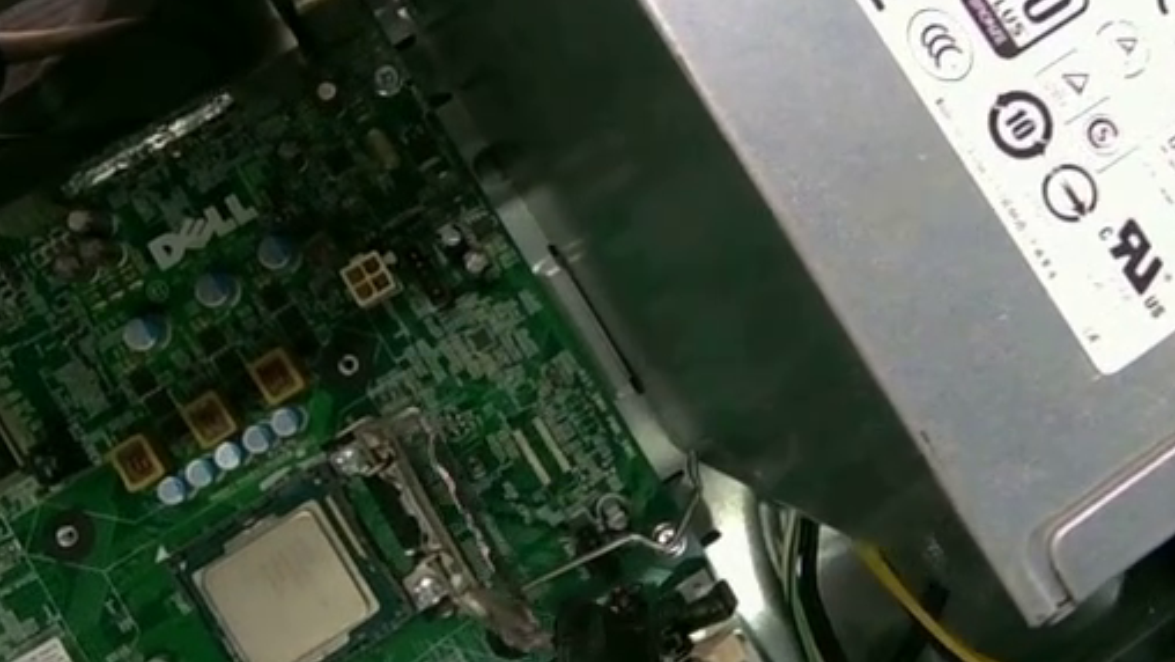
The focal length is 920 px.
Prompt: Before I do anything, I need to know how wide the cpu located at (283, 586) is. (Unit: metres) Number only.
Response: 0.034

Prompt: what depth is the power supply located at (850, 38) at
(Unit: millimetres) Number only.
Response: 89

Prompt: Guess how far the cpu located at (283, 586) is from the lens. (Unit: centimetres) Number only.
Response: 20.9

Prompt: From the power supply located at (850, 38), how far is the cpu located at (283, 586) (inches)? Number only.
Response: 7.0

